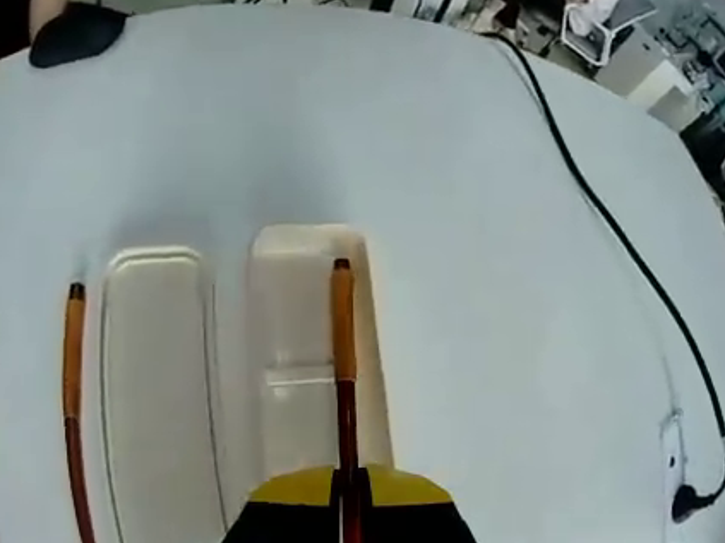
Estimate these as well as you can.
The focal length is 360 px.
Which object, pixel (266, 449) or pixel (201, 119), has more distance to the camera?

pixel (201, 119)

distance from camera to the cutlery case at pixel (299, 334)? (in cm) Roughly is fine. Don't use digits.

sixteen centimetres

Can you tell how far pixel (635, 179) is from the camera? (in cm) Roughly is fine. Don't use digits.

thirty-four centimetres

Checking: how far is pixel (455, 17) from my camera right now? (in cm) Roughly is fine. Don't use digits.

one hundred thirty-five centimetres

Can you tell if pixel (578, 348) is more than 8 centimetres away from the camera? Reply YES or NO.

YES

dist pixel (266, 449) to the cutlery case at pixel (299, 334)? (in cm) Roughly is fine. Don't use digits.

five centimetres

